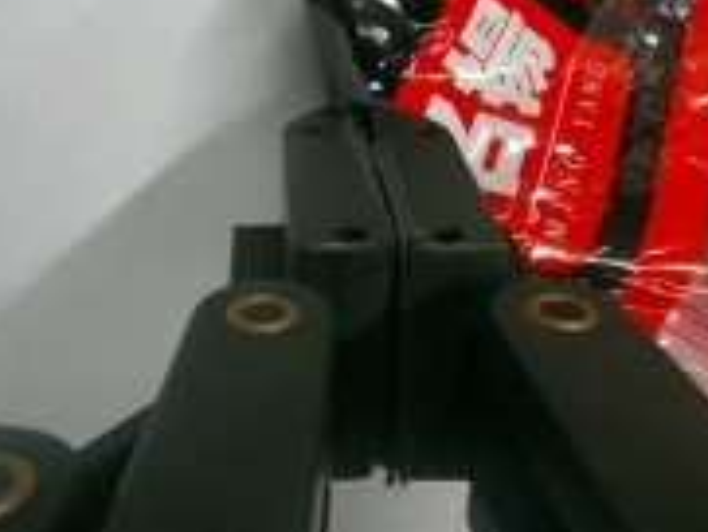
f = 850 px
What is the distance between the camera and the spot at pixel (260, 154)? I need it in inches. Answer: Roughly 4.4 inches
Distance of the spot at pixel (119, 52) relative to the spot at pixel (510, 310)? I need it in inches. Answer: Roughly 2.4 inches
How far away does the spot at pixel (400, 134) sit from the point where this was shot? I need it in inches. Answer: Roughly 3.8 inches
